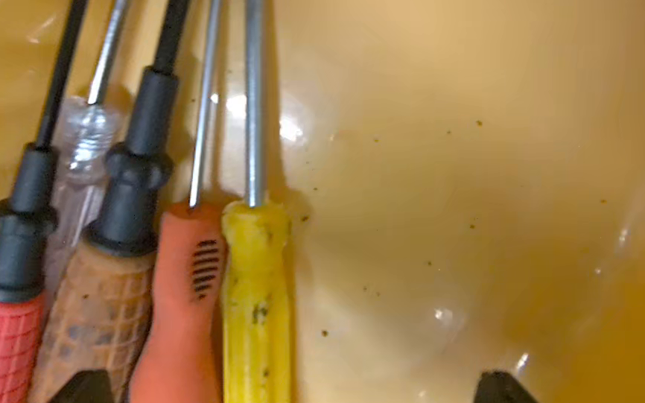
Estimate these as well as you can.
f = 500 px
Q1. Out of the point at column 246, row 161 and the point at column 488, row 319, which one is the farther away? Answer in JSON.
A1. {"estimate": "point at column 488, row 319"}

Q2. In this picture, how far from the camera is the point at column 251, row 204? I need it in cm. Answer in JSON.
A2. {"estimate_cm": 12.5}

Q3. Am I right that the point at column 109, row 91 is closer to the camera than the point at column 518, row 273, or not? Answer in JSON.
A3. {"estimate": true}

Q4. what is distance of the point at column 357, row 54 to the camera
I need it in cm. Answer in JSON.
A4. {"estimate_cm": 12.2}

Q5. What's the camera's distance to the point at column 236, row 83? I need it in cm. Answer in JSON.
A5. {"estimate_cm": 12.3}

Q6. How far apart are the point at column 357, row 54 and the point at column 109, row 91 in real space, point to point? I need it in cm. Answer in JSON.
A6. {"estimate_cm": 6.3}

